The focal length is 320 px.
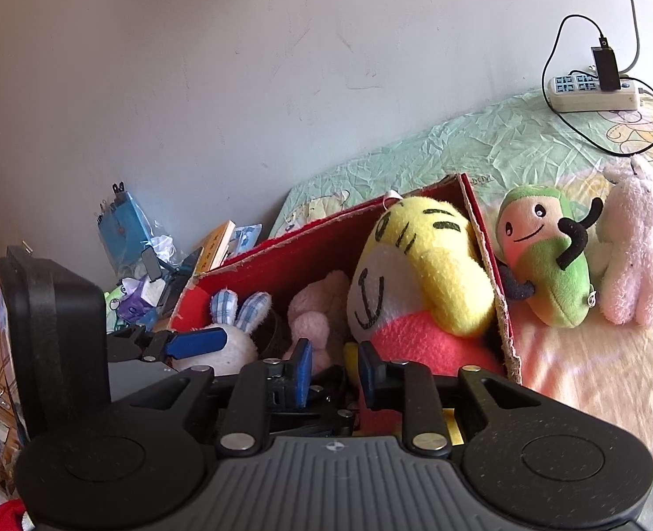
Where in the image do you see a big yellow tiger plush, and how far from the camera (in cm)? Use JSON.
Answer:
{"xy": [428, 261], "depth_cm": 14.9}

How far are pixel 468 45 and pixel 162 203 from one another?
836 mm

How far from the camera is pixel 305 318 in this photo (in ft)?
0.74

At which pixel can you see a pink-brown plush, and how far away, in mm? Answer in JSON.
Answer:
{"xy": [313, 315], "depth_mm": 230}

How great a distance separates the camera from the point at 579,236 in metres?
0.18

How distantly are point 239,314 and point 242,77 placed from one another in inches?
19.82

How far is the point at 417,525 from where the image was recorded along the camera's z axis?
0.04m

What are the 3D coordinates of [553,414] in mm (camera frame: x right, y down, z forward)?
(51, 34, 55)

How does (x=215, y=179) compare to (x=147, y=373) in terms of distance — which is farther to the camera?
(x=215, y=179)

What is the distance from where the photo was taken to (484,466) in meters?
0.05

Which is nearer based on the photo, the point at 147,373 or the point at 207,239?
the point at 147,373

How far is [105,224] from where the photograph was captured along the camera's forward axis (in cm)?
86.8

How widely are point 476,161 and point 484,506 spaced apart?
47.6 cm

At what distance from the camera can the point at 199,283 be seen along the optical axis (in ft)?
1.12

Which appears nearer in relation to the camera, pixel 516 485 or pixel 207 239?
pixel 516 485

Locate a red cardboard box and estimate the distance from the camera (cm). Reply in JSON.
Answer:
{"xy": [488, 252], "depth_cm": 15.5}

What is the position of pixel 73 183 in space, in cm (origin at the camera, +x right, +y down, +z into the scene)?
(-83.0, -26.7, 81.3)

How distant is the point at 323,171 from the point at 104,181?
2.193 feet

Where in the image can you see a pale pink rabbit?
[638,252]

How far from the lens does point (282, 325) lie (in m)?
0.33

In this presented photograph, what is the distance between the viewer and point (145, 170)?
0.76 m
